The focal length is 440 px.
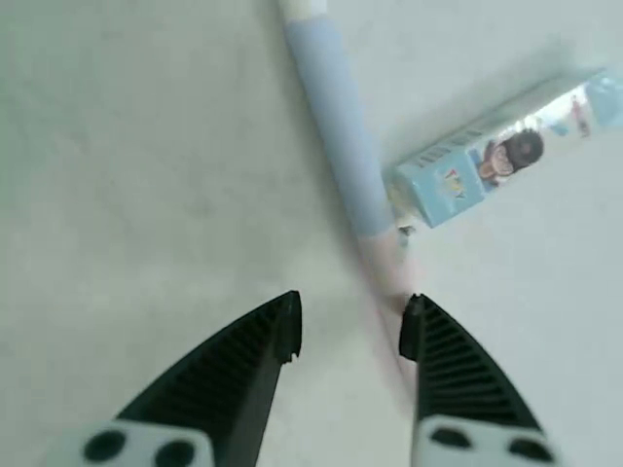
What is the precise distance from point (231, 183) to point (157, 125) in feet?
0.09

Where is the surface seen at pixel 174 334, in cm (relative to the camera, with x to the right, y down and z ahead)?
(-4.9, 3.4, 14.9)

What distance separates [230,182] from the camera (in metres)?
0.14

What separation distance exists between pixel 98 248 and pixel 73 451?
79 mm

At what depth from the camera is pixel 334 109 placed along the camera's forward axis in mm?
131

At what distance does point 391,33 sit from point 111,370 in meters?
0.14

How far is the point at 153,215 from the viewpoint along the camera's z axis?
0.445ft

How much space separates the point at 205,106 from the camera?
0.13 metres

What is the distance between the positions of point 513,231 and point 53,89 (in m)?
0.15

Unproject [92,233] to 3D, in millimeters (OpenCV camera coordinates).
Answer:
(-70, 0, 136)

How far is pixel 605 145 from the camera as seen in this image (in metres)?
0.15

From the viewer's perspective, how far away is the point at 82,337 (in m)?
0.14

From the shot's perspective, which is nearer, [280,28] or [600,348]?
[280,28]

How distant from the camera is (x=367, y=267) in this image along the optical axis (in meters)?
0.15

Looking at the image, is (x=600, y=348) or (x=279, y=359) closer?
(x=279, y=359)

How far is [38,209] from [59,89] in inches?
1.41

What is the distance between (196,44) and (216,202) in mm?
46

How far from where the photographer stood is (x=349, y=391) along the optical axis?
0.17 m

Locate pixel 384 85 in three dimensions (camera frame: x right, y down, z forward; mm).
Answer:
(20, -46, 136)

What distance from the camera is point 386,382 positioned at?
16.7 centimetres
